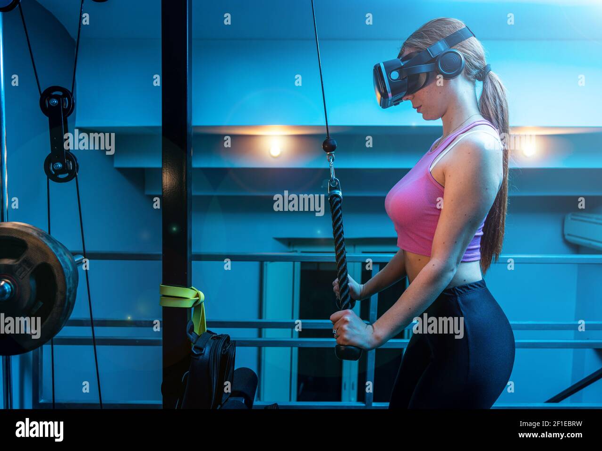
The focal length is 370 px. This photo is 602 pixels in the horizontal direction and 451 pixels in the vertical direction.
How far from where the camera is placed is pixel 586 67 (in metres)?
2.31

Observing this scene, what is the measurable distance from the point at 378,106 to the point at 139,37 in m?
1.48

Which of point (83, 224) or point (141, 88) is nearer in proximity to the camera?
point (141, 88)

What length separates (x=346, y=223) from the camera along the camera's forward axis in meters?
3.49

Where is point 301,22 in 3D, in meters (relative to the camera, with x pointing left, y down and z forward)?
(0.00, -1.14, 2.10)

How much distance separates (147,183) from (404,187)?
2.78 m

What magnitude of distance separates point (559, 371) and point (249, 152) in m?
3.82

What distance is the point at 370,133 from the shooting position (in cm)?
250

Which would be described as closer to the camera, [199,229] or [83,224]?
[83,224]

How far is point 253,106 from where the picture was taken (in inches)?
90.1

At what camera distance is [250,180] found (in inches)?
123

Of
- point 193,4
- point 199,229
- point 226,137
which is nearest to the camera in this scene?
point 193,4

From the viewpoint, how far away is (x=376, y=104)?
226 cm

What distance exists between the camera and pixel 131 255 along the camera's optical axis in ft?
5.63

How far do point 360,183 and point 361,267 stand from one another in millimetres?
1227

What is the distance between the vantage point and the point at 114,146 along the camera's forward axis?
272 centimetres

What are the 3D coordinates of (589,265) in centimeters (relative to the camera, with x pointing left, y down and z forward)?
(-271, 38, 353)

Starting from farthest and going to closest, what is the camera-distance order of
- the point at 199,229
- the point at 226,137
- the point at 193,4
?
the point at 199,229 > the point at 226,137 > the point at 193,4

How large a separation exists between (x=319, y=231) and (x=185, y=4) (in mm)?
2707

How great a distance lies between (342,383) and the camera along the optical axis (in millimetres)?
4444

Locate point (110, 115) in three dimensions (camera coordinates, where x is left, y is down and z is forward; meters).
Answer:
(1.16, -0.67, 2.26)

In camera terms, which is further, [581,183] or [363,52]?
[581,183]

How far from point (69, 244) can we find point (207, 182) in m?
1.09
